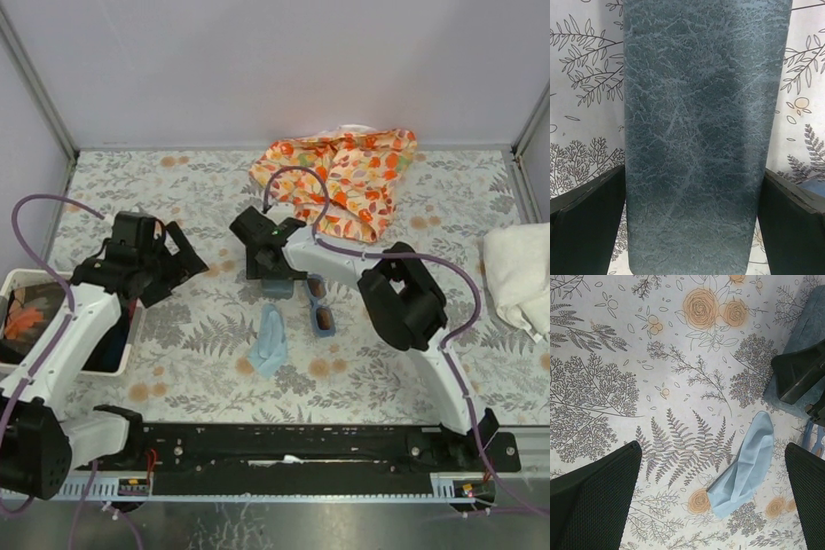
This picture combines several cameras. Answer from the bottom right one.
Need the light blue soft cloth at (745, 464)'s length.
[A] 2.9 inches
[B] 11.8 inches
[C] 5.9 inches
[C] 5.9 inches
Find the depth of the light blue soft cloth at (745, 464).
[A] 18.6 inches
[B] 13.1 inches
[B] 13.1 inches
